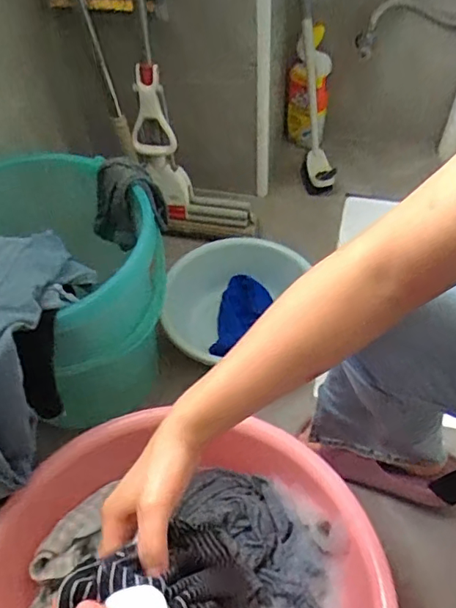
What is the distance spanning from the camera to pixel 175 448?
36.9cm

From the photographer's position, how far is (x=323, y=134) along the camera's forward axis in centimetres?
136.7

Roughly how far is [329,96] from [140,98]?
51.2 cm

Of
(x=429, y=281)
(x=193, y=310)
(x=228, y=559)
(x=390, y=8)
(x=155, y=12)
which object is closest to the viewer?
(x=429, y=281)

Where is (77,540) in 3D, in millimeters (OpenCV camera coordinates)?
(-202, 317, 682)

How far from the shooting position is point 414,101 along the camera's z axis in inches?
52.61

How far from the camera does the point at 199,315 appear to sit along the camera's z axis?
1.112 metres

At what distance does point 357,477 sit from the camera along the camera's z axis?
2.698 ft

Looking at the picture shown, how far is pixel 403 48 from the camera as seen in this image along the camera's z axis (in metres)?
1.276

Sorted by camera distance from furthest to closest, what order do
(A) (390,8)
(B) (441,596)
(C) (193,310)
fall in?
(A) (390,8)
(C) (193,310)
(B) (441,596)

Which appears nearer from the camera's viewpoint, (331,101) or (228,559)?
(228,559)

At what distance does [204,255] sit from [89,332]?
1.380 feet

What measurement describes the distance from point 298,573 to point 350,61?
44.48 inches

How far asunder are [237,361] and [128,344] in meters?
0.389

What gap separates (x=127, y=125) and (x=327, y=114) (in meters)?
0.490

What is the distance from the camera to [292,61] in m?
1.320

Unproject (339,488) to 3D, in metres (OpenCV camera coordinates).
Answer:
(0.137, 0.229, 0.644)

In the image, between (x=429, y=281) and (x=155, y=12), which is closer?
(x=429, y=281)

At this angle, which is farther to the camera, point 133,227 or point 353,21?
point 353,21

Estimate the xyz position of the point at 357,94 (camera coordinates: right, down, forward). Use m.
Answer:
(0.309, -0.498, 1.328)

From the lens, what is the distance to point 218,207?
47.90 inches

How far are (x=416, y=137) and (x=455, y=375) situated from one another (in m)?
1.030

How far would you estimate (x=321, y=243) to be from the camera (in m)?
1.304
